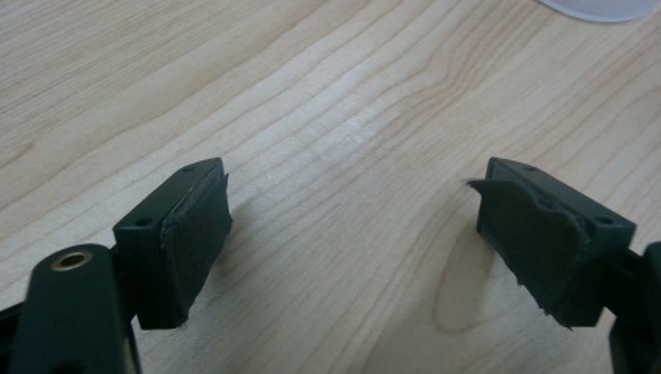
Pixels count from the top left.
- The spot at pixel [239, 217] is how far from the camera?
- 10.4 cm
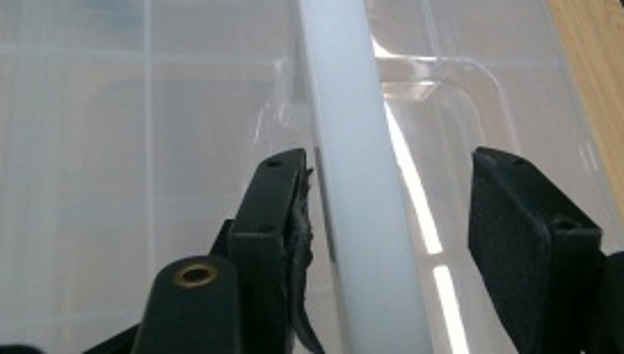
- The spot at pixel [609, 12] is how far from the camera?
- 44.4 cm
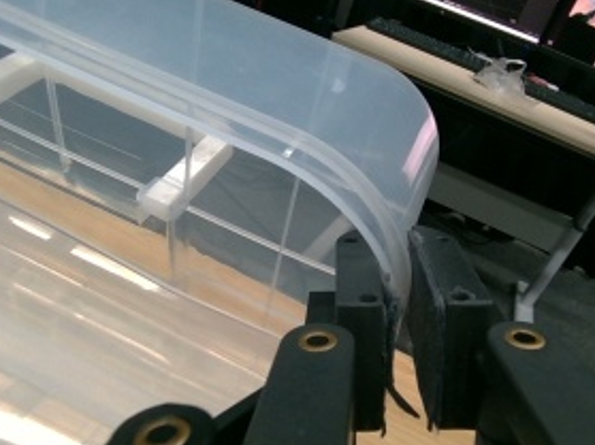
- The spot at pixel [325, 360] is how far from the camera?
- 6.6 cm
